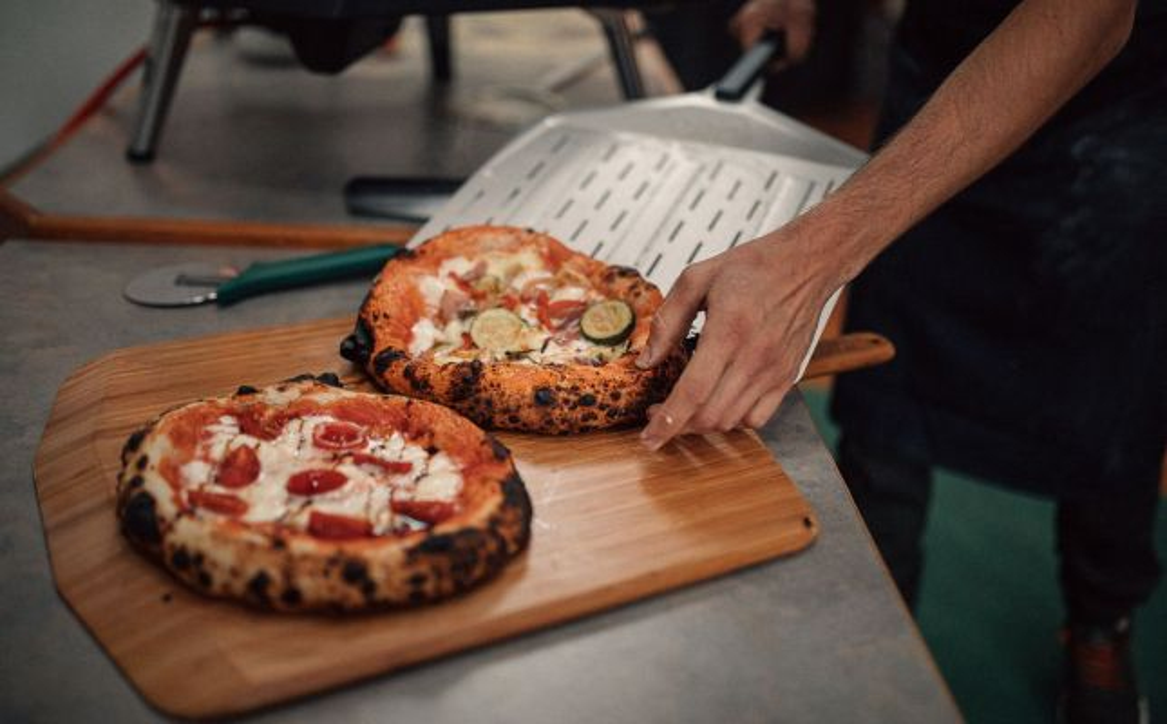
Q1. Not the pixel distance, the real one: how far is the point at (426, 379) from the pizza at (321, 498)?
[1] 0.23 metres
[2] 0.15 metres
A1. [2] 0.15 metres

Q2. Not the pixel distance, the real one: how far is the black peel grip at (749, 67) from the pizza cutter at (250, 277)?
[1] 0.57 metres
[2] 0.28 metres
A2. [1] 0.57 metres

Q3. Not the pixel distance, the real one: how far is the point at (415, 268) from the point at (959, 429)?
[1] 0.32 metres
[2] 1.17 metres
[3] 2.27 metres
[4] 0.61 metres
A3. [4] 0.61 metres

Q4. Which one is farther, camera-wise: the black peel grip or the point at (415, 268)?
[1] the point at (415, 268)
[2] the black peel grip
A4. [2] the black peel grip

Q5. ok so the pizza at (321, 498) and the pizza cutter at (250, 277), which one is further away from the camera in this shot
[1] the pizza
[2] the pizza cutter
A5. [2] the pizza cutter

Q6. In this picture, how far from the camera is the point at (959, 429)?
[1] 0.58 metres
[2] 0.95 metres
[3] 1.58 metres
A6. [3] 1.58 metres

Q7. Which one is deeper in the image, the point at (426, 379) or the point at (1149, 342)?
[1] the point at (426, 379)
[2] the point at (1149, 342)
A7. [2] the point at (1149, 342)

